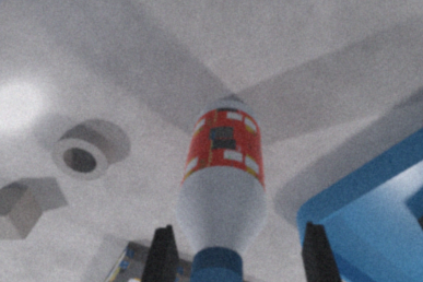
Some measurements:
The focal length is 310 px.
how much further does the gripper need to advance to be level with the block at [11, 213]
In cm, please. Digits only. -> 15.8
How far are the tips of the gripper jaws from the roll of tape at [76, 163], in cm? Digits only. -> 27.5
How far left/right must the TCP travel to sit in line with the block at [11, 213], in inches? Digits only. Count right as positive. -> -9.3
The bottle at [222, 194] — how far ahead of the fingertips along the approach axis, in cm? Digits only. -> 7.2
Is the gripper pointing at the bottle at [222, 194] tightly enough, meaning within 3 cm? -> no
